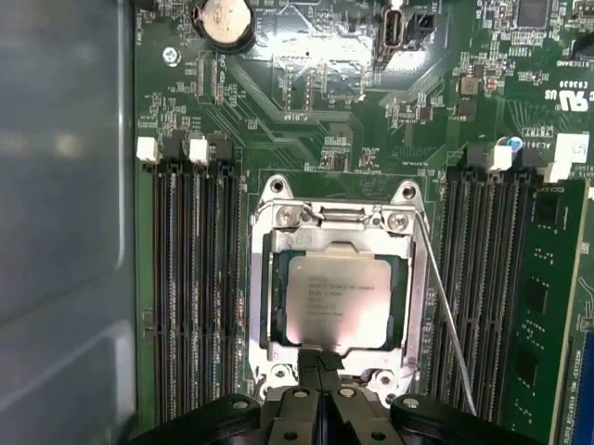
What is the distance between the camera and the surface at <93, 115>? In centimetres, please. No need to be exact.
Roughly 13 centimeters.

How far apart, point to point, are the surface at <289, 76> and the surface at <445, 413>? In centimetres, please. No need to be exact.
Roughly 13 centimeters.

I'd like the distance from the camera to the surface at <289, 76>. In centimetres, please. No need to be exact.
Roughly 15 centimeters.

